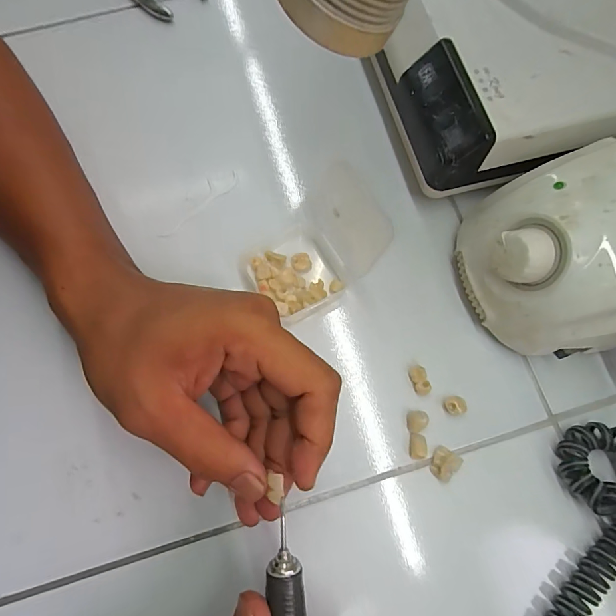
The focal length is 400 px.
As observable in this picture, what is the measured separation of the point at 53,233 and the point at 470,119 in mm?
230

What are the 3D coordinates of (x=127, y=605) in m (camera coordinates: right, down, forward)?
(-0.098, 0.161, 0.215)

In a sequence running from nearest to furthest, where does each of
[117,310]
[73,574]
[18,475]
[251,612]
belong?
[251,612]
[117,310]
[73,574]
[18,475]

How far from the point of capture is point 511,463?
23.3cm

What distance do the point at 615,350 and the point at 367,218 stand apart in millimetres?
177

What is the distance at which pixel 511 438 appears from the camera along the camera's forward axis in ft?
0.774

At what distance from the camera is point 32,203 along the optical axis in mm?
205

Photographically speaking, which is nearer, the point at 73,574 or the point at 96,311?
the point at 96,311

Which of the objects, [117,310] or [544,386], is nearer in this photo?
[117,310]

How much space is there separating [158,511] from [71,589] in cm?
5.9

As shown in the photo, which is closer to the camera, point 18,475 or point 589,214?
point 589,214

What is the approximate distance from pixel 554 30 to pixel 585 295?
0.522 feet

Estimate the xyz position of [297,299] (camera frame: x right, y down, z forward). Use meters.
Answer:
(-0.007, -0.005, 0.252)

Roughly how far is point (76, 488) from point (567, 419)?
29.2 cm

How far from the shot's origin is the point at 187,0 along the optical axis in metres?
0.336

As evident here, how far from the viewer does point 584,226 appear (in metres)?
0.192

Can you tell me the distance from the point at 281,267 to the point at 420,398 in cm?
12.0

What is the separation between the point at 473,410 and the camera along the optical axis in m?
0.240

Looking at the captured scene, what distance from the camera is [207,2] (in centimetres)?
33.8

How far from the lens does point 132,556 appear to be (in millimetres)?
219

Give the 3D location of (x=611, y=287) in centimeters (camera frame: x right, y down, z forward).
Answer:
(14.5, -1.0, 19.0)

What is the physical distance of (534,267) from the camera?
195mm

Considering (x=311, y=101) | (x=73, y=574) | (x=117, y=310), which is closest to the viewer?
(x=117, y=310)
